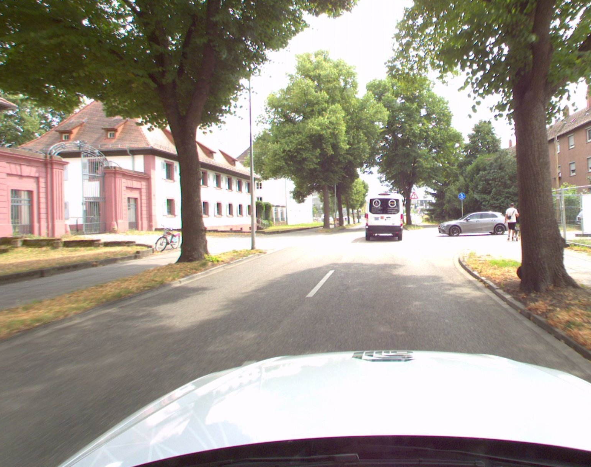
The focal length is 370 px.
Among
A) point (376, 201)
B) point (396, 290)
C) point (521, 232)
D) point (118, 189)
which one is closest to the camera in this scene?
point (521, 232)

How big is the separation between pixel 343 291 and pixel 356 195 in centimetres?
5192

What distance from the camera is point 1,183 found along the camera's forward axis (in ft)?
69.8

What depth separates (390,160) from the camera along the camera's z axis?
41.6 meters

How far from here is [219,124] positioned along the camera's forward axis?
12.6m

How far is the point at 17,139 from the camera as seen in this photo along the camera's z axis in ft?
137

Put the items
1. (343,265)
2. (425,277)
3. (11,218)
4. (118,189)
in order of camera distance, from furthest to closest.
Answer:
(118,189), (11,218), (343,265), (425,277)

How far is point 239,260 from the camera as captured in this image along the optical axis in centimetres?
1317

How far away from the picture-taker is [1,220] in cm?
2137

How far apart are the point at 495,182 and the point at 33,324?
32229 mm

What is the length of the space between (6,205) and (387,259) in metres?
19.4

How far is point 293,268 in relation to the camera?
10813mm

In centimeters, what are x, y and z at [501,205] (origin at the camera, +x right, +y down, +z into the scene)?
(1845, -239, 3012)

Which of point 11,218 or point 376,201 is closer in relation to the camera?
point 376,201

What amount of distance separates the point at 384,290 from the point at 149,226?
28.0 metres

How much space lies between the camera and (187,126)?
11253mm

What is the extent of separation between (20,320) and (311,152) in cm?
2581

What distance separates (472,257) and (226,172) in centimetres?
3702

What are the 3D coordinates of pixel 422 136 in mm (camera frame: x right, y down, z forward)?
(13543, -10157, 37173)

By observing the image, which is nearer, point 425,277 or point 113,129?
point 425,277

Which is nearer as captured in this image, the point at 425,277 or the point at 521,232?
the point at 521,232

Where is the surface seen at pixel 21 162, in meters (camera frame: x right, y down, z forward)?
(-13.44, -3.66, 22.29)

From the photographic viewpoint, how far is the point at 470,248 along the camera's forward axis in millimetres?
12917
